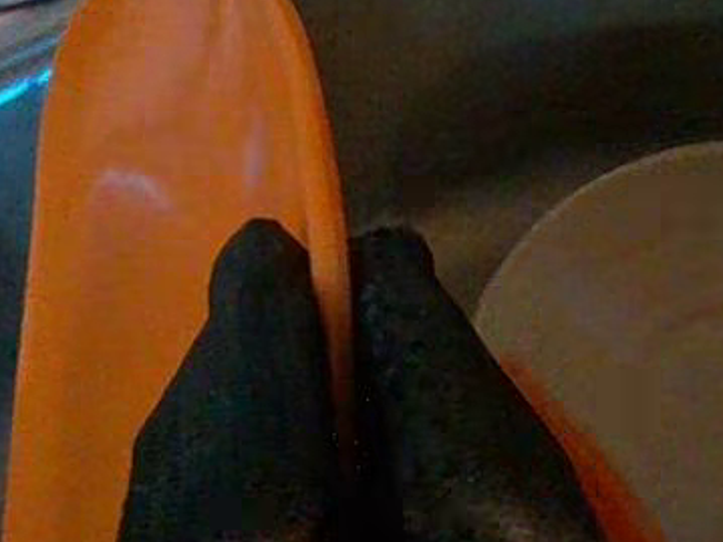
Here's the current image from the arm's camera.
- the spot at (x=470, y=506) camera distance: 6.2 centimetres
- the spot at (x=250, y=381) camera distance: 6.7 centimetres
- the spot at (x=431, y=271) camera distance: 8.4 centimetres
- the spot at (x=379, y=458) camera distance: 6.9 centimetres
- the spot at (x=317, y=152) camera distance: 9.2 centimetres
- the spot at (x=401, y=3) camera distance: 37.5 centimetres
